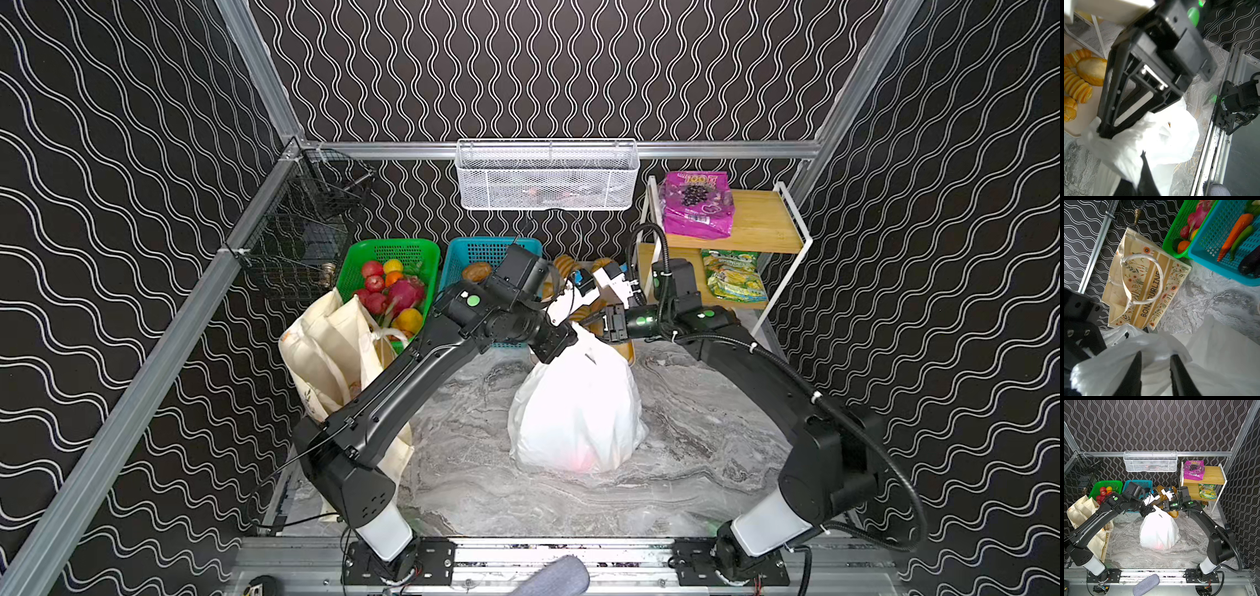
Which of the surface at (1216, 164) and the surface at (1215, 103) is at the front, depth-wise?

I'd say the surface at (1216, 164).

What depth would a depth sensor at the camera report for the bread rolls at (1069, 81)? Use cm. Roughly is fine.

30 cm.

So is the surface at (1064, 74) further from the camera than 50 cm, would you say?

No

Which one's nearer, the surface at (1175, 8) or the surface at (1081, 43)?

That's the surface at (1175, 8).

How far away from the viewer does the surface at (1214, 93) sit? Use cm. Roughly is fine.

Maybe 52 cm.

Tell me the distance between the bread rolls at (1069, 81) and the surface at (1064, 74). Use cm. Roughly is fine.

~3 cm

Range to the surface at (1200, 123)? Use cm. Roughly is fine.

About 46 cm from the camera.

